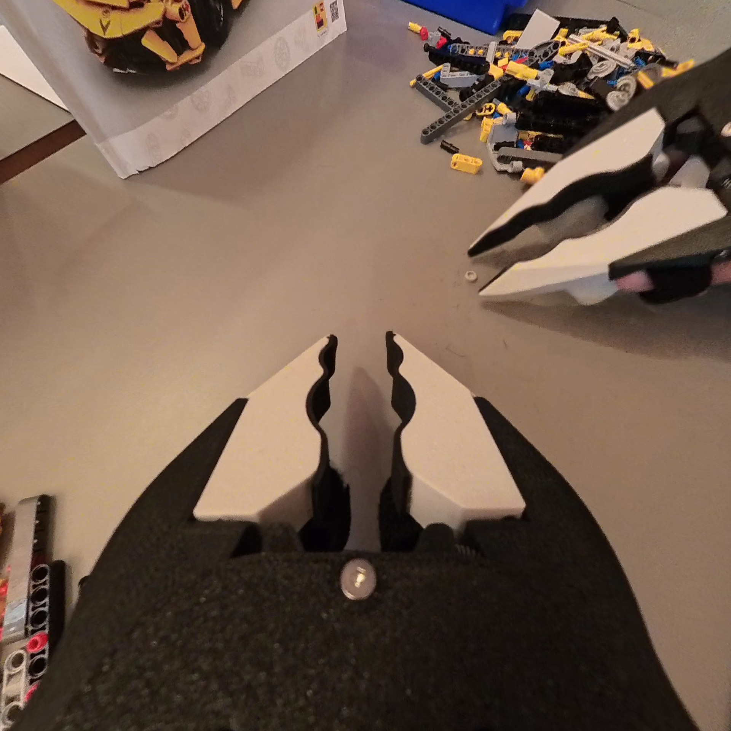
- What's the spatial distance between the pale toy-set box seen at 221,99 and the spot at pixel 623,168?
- 0.277 m
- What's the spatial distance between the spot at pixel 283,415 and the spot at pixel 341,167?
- 0.226 m
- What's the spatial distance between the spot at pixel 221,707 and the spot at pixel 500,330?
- 0.200 m
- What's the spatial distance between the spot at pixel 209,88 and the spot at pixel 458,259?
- 0.225 m
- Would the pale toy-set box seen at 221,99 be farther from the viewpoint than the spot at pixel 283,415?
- yes
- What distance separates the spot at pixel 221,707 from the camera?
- 0.038 m
